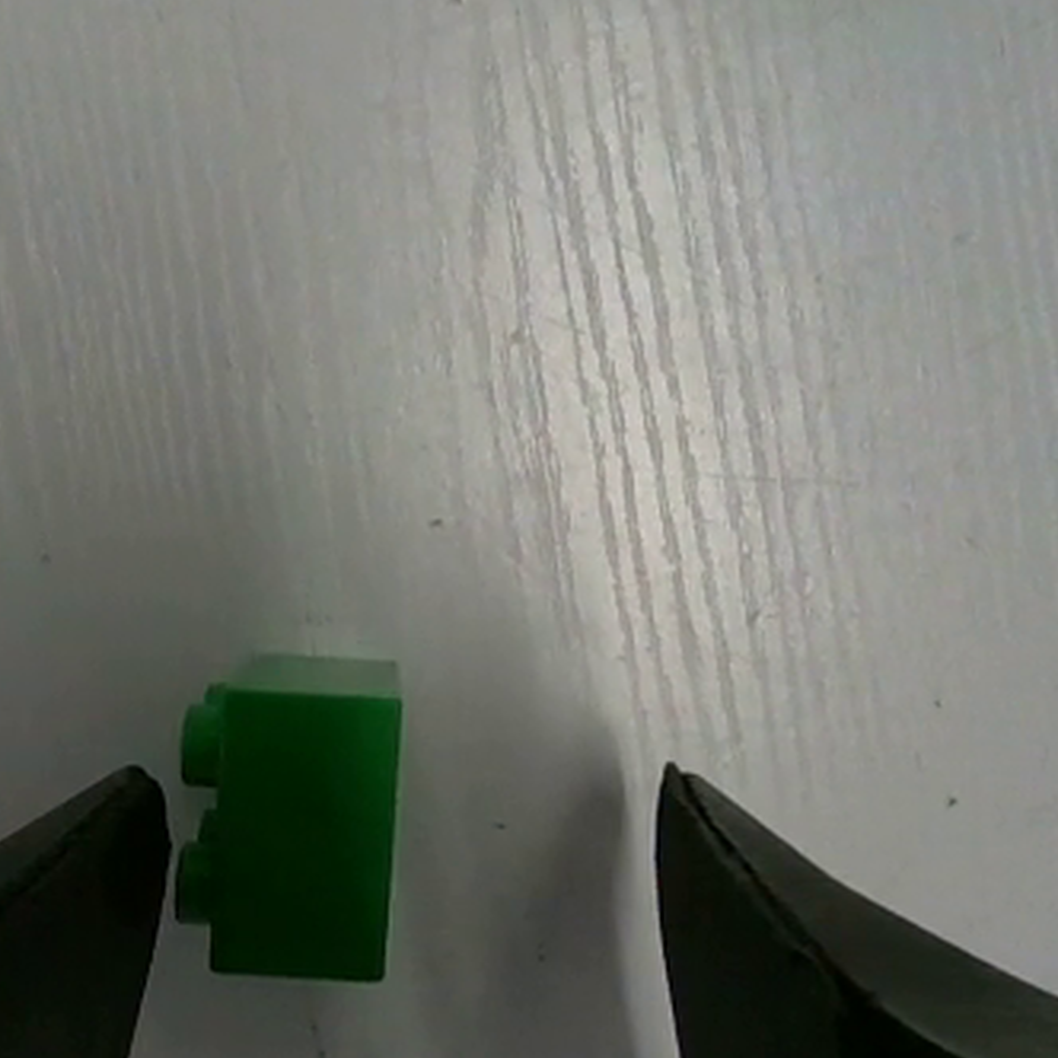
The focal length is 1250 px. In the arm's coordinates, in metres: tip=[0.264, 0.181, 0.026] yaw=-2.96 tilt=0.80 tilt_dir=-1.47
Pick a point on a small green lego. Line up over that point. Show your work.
Small green lego: at (301, 814)
Going straight down, the gripper lands at: (407, 801)
Offset right in the picture ≈ -0.012 m
Offset up in the picture ≈ 0.001 m
Picture right, in the arm's axes = (cos(yaw), sin(yaw)) = (cos(-2.96), sin(-2.96)) = (-0.984, -0.181)
Picture up, in the arm's axes = (-sin(yaw), cos(yaw)) = (0.181, -0.984)
Move = offset right × picture right + offset up × picture up = -0.012 × (-0.984, -0.181) + 0.001 × (0.181, -0.984) = (0.012, 0.001) m
New position = tip + move = (0.264, 0.181) + (0.012, 0.001) = (0.276, 0.182) m
Distance to move = √(0.012² + 0.001²) = 0.012 m
Lined up already (within 0.02 m)? 0.012 < 0.02, so yes
